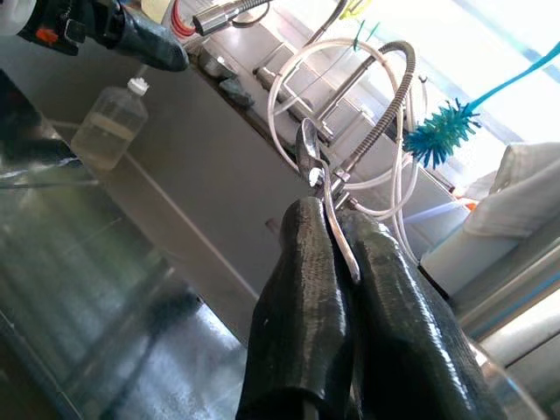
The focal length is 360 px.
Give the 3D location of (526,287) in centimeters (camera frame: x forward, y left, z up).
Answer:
(31.4, -22.1, -7.5)

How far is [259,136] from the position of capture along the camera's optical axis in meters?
0.579

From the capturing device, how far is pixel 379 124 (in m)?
0.426

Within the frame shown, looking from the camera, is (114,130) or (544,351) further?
(114,130)

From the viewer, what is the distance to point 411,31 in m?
0.541

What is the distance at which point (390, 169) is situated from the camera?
0.549 metres

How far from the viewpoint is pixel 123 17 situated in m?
0.254

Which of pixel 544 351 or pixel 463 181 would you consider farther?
pixel 463 181

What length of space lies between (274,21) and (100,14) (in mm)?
499

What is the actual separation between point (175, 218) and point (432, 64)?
0.491 metres

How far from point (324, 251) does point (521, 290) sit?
1.089 ft

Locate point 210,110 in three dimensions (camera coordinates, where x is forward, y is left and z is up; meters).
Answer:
(0.602, 0.117, 0.159)

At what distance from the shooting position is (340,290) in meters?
0.061

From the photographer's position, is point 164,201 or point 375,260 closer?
point 375,260

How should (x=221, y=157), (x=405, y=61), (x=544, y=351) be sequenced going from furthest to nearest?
(x=221, y=157) → (x=405, y=61) → (x=544, y=351)

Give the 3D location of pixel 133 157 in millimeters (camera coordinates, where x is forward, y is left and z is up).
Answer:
(657, 272, 88)

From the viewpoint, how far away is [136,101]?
55.1 cm

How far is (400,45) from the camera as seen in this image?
499 millimetres

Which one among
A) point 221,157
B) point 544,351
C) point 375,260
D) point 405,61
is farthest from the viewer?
point 221,157

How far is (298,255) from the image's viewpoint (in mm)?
66

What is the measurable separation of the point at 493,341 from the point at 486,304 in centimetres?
3.2

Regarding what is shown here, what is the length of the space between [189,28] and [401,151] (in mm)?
413

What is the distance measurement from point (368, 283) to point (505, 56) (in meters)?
0.588
